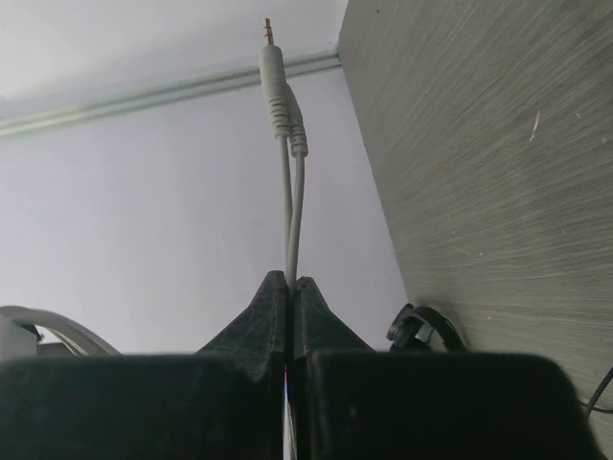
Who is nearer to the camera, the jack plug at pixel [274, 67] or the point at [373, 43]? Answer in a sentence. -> That would be the jack plug at pixel [274, 67].
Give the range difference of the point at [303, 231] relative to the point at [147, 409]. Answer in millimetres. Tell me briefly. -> Around 773mm deeper.
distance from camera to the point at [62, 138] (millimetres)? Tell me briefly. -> Roughly 792mm from the viewpoint.
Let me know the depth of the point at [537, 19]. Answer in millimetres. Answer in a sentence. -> Its depth is about 284mm.
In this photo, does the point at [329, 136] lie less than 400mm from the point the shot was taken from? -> No
